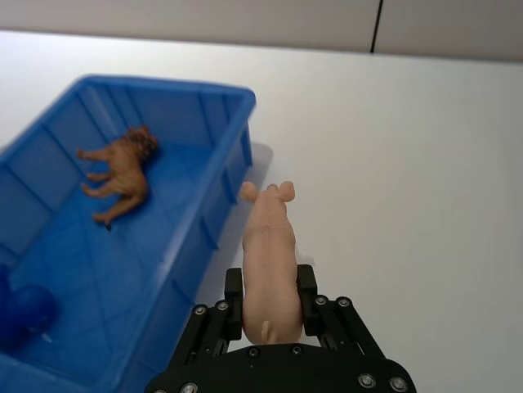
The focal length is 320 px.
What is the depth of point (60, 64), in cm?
45.9
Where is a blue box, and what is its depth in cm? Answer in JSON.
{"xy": [207, 209], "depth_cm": 22.6}
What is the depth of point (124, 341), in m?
0.154
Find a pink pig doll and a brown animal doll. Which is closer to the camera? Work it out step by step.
Pink pig doll: pixel (270, 259), depth ≈ 15.9 cm
Brown animal doll: pixel (123, 172), depth ≈ 28.3 cm
Comparison: 15.9 < 28.3
Answer: pink pig doll
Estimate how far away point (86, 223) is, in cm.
28.1
